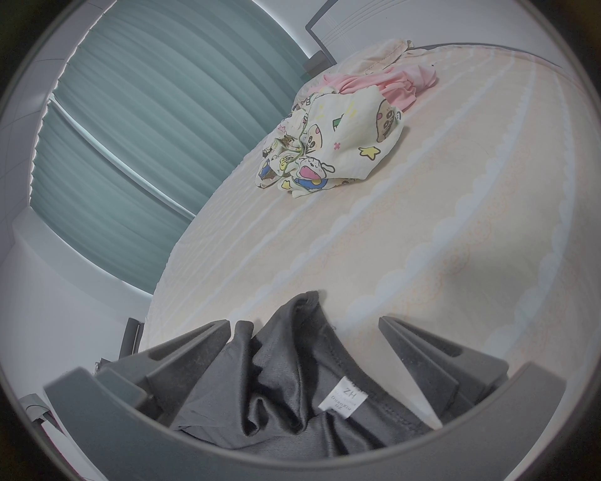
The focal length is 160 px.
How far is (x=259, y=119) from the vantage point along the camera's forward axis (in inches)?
46.18

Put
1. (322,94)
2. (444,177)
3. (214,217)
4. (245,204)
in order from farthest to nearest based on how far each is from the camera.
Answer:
(214,217)
(245,204)
(322,94)
(444,177)

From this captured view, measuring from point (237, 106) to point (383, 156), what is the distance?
4.877 feet

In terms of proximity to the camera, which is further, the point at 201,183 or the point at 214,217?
the point at 201,183

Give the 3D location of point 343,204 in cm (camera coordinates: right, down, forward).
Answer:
(4.8, -4.0, 17.6)

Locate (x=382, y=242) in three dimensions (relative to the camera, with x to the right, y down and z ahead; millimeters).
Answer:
(67, 2, 125)

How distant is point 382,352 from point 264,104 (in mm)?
1636

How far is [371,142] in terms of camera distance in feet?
0.521

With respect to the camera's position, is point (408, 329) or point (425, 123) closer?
point (408, 329)

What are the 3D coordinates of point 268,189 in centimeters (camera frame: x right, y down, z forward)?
(-7.2, -11.4, 35.2)

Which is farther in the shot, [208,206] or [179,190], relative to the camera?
[179,190]

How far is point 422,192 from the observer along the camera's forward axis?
120 mm

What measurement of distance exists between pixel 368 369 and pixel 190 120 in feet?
5.556

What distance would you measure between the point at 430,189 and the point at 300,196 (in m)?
0.175

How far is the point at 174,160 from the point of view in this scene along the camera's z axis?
1.118 meters

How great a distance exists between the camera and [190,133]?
3.432 feet

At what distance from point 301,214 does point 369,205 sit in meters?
0.091

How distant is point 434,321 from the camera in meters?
0.075

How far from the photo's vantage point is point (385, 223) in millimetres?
132

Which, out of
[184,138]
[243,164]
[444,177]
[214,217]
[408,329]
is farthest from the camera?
[184,138]

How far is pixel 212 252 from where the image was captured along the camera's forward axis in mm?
382

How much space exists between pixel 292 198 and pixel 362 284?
0.180 metres

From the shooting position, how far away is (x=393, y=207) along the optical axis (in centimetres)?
13.3
